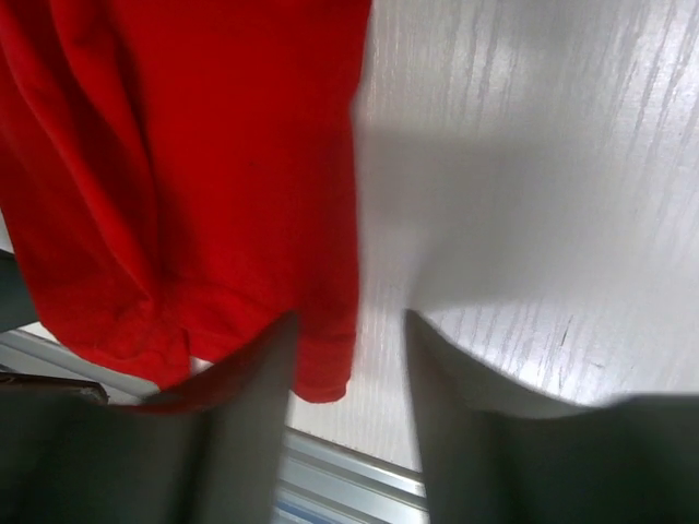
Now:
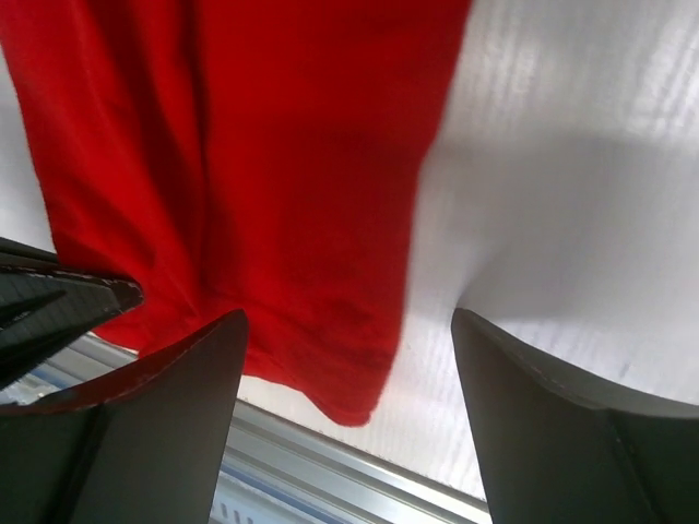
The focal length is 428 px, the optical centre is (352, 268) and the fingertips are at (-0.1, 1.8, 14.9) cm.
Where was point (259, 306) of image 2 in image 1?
[223, 288]
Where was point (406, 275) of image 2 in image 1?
[359, 260]
